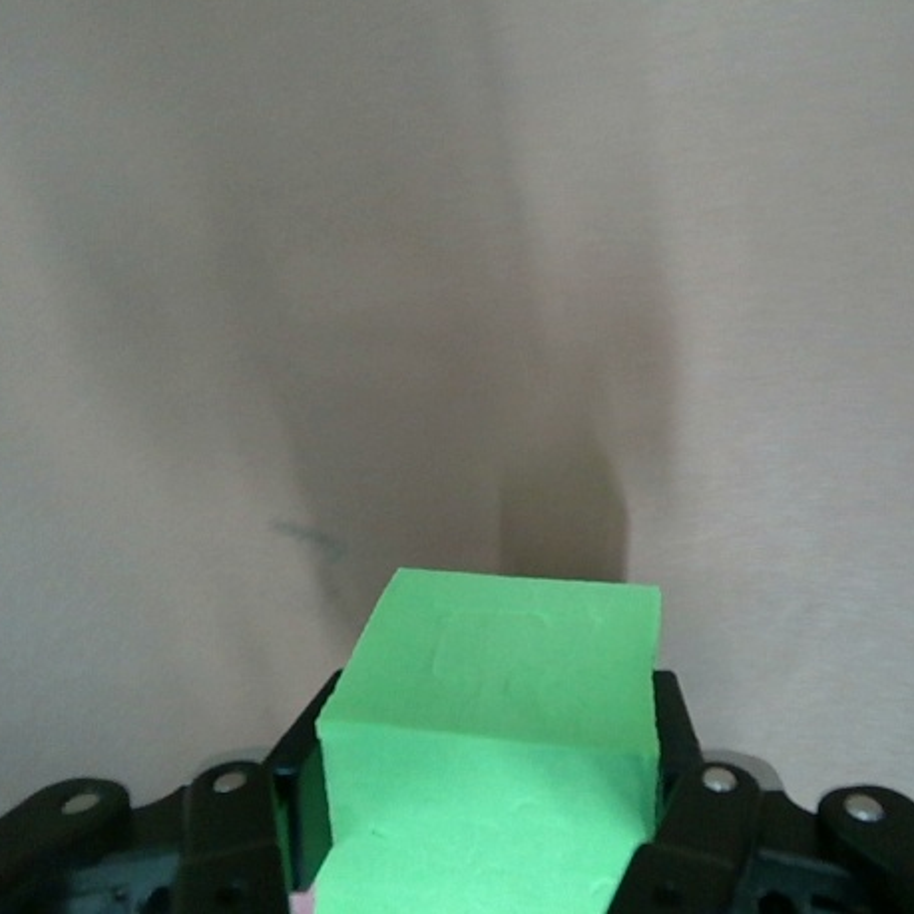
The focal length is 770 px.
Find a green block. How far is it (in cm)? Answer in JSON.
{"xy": [488, 735], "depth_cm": 12.1}
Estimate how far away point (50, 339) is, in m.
0.192
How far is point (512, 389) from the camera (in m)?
0.187
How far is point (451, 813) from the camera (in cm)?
12.4
